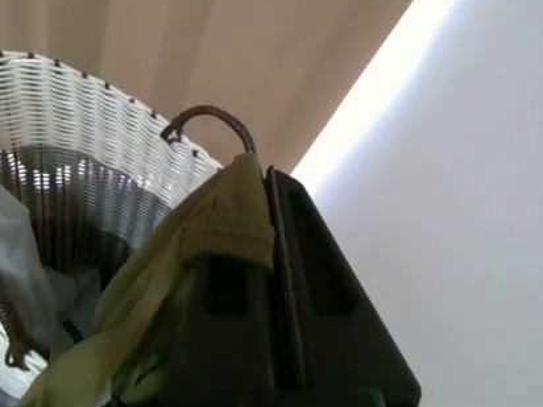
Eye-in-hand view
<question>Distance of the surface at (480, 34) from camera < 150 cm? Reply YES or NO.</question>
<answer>YES</answer>
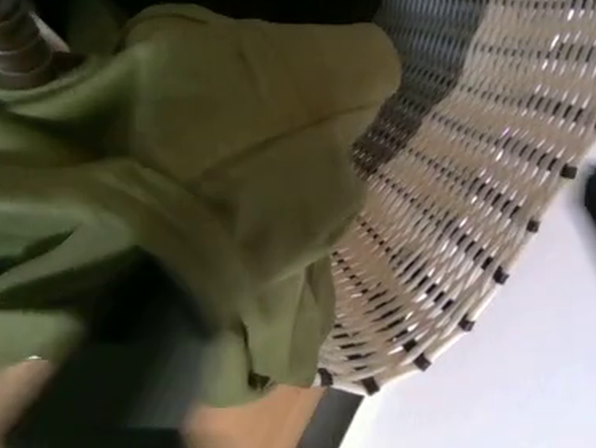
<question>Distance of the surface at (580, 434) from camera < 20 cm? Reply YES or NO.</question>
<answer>NO</answer>
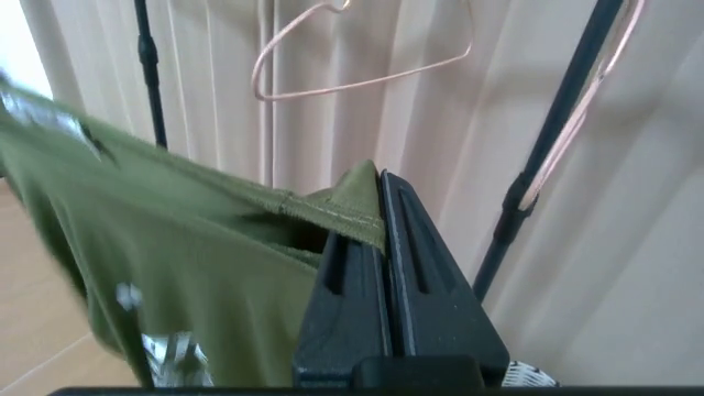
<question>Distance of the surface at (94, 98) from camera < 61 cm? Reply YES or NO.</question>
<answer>NO</answer>
